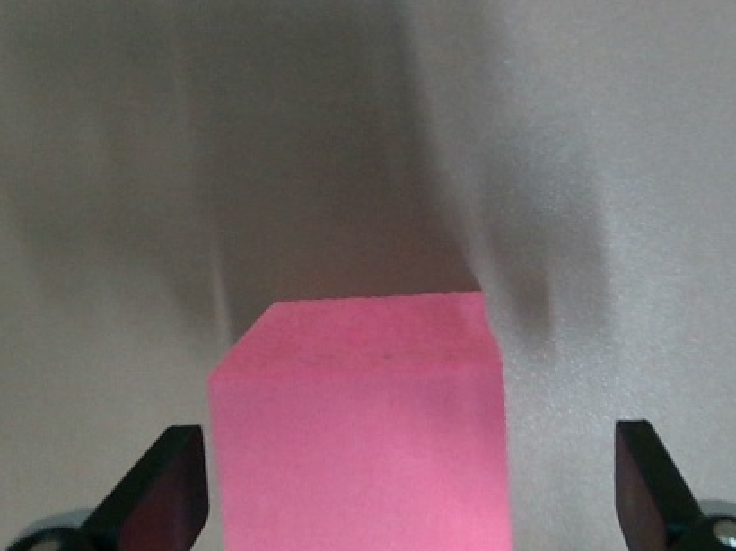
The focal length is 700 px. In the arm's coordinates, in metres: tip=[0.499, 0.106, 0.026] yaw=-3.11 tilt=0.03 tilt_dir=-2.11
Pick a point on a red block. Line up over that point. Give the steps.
Red block: at (365, 454)
Spot straight below the gripper: (412, 431)
Gap right in the picture ≈ -0.009 m
Gap up in the picture ≈ 0.006 m (measured parallel to the ground, though from here the point appears below the landing spot)
Picture right, in the arm's axes = (cos(yaw), sin(yaw)) = (cos(-3.11), sin(-3.11)) = (-1.000, -0.032)
Picture up, in the arm's axes = (-sin(yaw), cos(yaw)) = (0.032, -1.000)
Move = gap right × picture right + gap up × picture up = -0.009 × (-1.000, -0.032) + 0.006 × (0.032, -1.000) = (0.009, -0.006) m
Target = tip + move = (0.499, 0.106) + (0.009, -0.006) = (0.508, 0.100) m
Length of the move = √(0.009² + (-0.006)²) = 0.011 m
Lined up before moving (within 0.02 m)? 0.011 < 0.02, so yes
